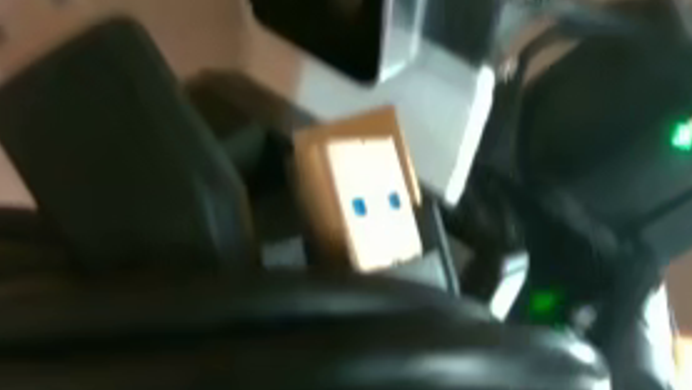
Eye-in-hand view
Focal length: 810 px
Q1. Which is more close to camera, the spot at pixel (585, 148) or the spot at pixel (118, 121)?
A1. spot at pixel (118, 121)

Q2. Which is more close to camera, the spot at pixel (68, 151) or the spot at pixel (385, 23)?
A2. spot at pixel (68, 151)

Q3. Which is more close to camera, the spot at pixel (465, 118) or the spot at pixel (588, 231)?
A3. spot at pixel (465, 118)

